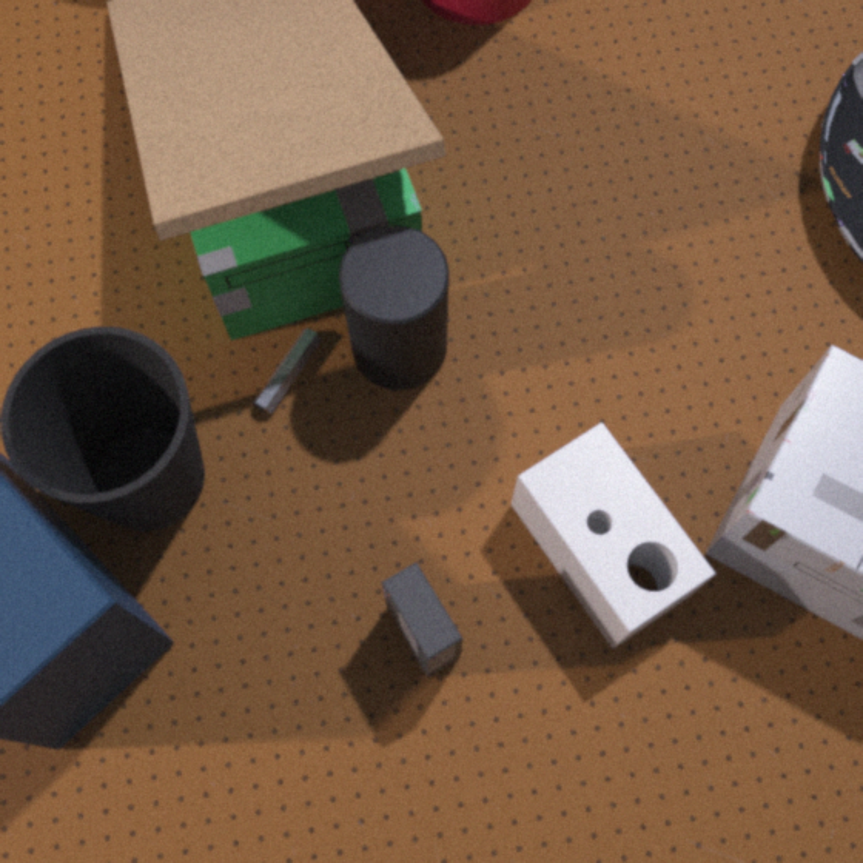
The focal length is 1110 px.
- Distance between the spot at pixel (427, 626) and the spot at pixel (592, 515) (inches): 3.3
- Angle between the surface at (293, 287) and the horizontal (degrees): 90
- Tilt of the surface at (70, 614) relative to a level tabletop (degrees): 0
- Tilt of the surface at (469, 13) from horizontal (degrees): 90
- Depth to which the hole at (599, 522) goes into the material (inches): 0.5
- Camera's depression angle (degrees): 71
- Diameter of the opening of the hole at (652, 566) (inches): 0.8
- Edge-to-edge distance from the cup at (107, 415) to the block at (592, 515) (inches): 5.1
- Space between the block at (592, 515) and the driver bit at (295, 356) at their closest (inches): 4.4
